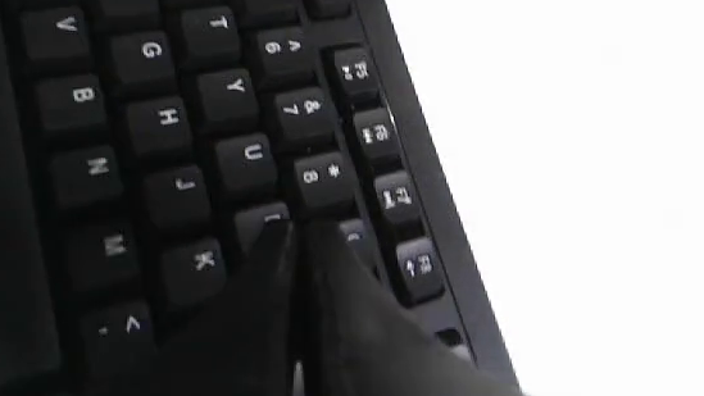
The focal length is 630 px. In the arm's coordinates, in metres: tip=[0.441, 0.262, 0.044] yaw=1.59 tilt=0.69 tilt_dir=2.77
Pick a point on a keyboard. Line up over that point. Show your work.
Keyboard: pixel (163, 71)
Going straight down, the gripper lands at: (250, 297)
Offset right in the image ≈ -0.025 m
Offset up in the image ≈ 0.056 m
Image right, in the arm's axes = (cos(yaw), sin(yaw)) = (cos(1.59), sin(1.59)) = (-0.019, 1.000)
Image up, in the arm's axes = (-sin(yaw), cos(yaw)) = (-1.000, -0.019)
Move = offset right · image right + offset up · image up = -0.025 · (-0.019, 1.000) + 0.056 · (-1.000, -0.019) = (-0.056, -0.026) m
Target = tip + move = (0.441, 0.262) + (-0.056, -0.026) = (0.385, 0.236) m
Distance to move = √((-0.056)² + (-0.026)²) = 0.062 m
Already lined up (within 0.02 m)? 0.062 ≥ 0.02, so no
